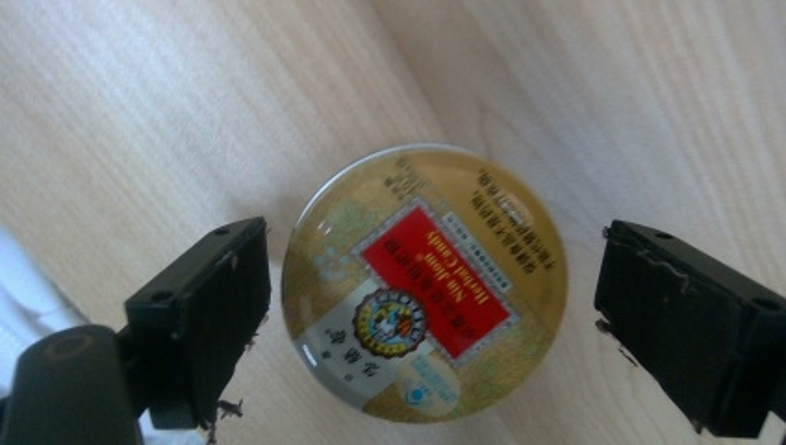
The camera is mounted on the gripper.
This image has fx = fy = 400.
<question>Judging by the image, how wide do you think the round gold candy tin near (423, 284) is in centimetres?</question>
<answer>7.0 cm</answer>
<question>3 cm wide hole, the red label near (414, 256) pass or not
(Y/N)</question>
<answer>Y</answer>
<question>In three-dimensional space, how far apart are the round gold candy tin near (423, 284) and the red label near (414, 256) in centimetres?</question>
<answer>0.7 cm</answer>
